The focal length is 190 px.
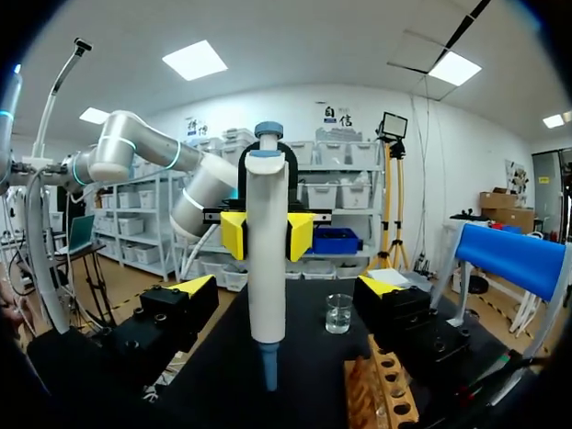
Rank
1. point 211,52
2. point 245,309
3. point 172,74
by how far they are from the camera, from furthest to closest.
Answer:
point 172,74 → point 211,52 → point 245,309

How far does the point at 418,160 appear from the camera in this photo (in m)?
2.093

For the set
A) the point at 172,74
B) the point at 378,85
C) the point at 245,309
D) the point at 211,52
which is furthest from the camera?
the point at 378,85

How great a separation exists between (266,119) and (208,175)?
7.588 feet

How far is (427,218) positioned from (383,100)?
1.724 meters

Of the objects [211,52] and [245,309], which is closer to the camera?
[245,309]

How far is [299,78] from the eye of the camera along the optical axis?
2.072 meters

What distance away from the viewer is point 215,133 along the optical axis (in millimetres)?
2428

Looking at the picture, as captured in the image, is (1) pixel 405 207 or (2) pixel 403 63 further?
(1) pixel 405 207

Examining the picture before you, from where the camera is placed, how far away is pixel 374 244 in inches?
79.15

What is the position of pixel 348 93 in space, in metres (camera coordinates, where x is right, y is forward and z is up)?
(0.849, 2.148, 1.631)

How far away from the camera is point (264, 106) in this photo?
2.314 m

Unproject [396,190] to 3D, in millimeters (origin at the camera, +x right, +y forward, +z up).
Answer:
(1385, 2135, 293)

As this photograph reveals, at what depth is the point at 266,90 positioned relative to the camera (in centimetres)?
229.3

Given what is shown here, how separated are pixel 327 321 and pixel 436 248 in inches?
105.91

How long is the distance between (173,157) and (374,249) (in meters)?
1.893

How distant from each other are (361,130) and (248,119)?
1494 mm

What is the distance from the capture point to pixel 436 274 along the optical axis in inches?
79.18

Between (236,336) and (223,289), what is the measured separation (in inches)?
74.20

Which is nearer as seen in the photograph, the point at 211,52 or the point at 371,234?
the point at 211,52

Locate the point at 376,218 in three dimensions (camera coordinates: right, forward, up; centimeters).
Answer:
(107.1, 212.6, -4.7)

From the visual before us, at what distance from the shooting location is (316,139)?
88.64 inches

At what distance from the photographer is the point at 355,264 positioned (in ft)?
7.034
